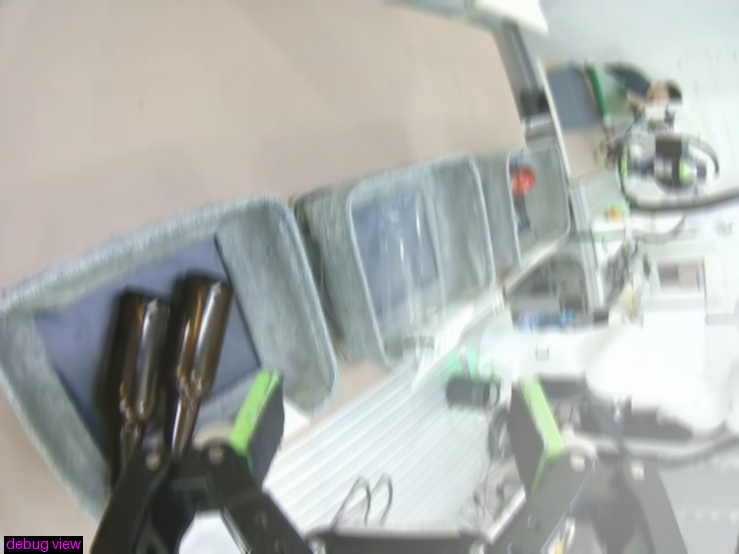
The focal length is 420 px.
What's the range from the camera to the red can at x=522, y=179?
Close to 78.6 cm.
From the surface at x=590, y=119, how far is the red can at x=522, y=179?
They're about 132.4 cm apart.
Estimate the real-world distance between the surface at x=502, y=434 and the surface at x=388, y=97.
About 91.2 cm.
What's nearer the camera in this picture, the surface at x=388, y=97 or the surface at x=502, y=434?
The surface at x=388, y=97.
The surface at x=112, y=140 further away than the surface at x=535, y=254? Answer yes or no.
no
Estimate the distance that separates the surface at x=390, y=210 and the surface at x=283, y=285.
24.7 cm
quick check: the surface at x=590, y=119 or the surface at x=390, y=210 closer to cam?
Looks like the surface at x=390, y=210.
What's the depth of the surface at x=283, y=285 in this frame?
Around 43.2 cm.
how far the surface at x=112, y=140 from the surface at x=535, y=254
Estimated: 76.1 cm.
